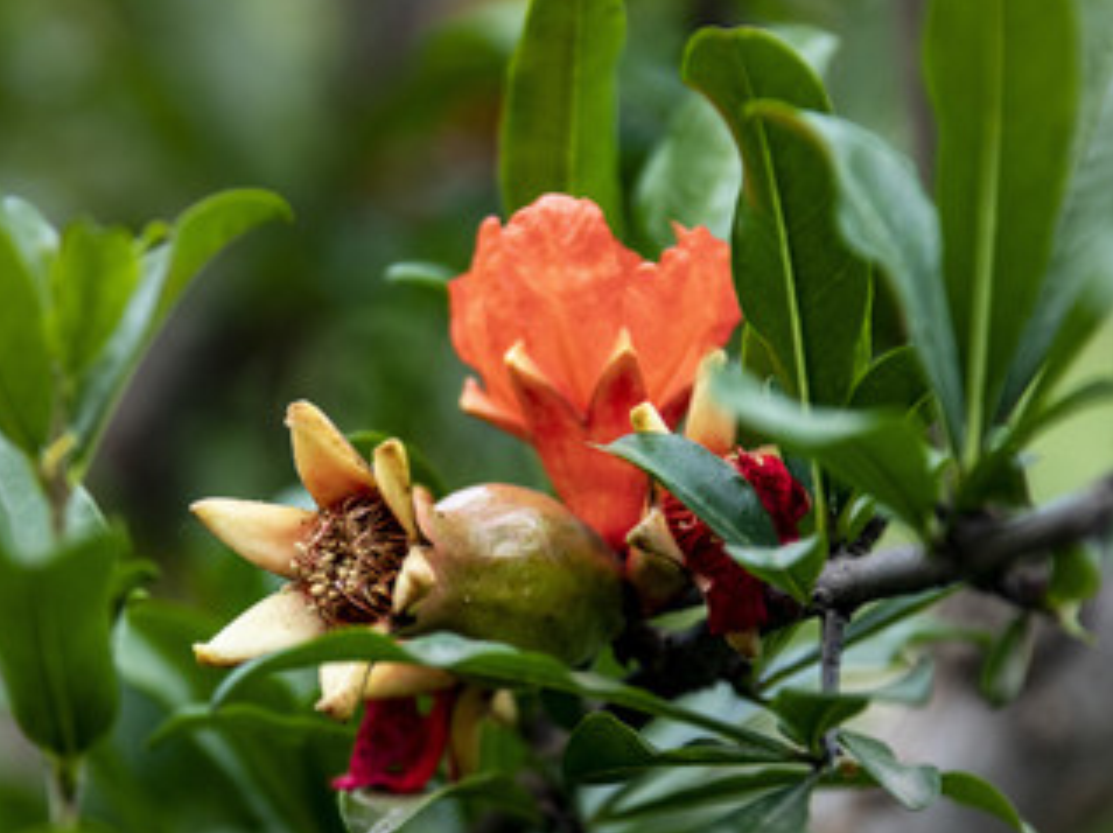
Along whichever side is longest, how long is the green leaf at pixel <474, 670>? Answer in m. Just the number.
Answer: 0.063
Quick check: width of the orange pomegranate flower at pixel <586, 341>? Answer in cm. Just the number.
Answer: 3.1
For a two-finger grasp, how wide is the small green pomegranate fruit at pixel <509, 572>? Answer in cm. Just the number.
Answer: 1.7
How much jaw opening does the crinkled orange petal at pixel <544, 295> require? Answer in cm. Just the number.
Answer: 1.9
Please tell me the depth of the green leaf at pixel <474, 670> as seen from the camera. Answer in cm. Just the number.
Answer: 26.4
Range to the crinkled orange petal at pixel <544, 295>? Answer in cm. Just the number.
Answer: 28.4
